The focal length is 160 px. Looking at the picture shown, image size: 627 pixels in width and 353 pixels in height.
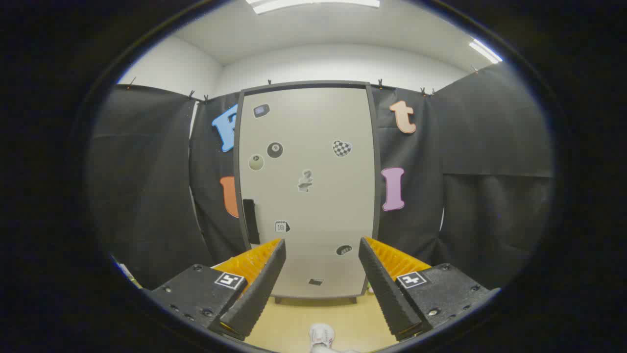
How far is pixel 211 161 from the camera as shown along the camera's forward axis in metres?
0.997

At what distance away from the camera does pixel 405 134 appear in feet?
3.410

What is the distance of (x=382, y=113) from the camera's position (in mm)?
1040

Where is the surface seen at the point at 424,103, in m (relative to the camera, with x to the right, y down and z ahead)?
(0.804, -0.648, 0.843)

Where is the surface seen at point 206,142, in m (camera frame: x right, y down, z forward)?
(-0.877, -0.324, 0.985)

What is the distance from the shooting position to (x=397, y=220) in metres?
1.095

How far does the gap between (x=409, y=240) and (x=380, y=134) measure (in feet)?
3.339

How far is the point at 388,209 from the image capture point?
3.558ft

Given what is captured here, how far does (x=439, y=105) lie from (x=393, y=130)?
17.63 inches

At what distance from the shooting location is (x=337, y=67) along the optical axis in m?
1.031

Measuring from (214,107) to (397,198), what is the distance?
1691 mm

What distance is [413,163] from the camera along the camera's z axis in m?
1.032

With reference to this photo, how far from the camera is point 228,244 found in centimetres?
101.0

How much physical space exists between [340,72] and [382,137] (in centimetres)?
74.4

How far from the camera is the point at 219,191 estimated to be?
1.011 m

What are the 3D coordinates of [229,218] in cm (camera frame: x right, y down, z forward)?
(-66.0, 34.5, 101.5)

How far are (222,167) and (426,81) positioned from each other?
6.698 ft

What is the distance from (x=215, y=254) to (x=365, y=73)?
225.0 cm
